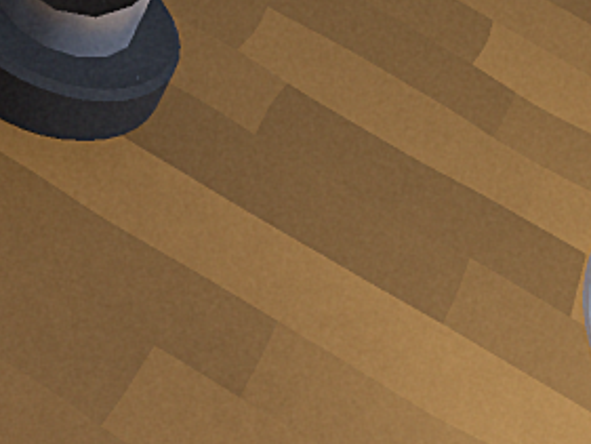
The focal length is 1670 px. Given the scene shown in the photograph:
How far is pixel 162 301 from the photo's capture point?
753 millimetres

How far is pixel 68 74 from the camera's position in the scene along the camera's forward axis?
0.778 meters

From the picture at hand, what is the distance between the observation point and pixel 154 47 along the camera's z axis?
820 mm

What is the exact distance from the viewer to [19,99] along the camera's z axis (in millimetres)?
775

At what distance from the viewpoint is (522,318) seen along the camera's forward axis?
85.4cm

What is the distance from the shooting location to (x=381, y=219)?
86.0 centimetres
